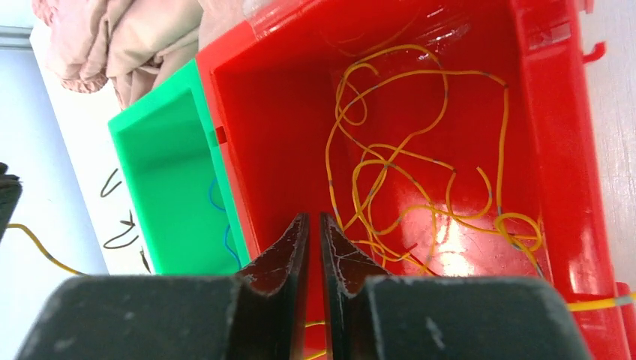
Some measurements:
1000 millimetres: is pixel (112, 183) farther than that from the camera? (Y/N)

N

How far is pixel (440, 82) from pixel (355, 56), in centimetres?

approx. 4.1 centimetres

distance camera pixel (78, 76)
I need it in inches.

approx. 11.2 inches

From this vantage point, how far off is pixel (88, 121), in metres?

approx. 0.477 metres

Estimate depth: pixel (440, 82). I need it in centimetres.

approx. 14.5 centimetres

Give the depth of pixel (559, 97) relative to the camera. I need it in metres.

approx. 0.064 metres

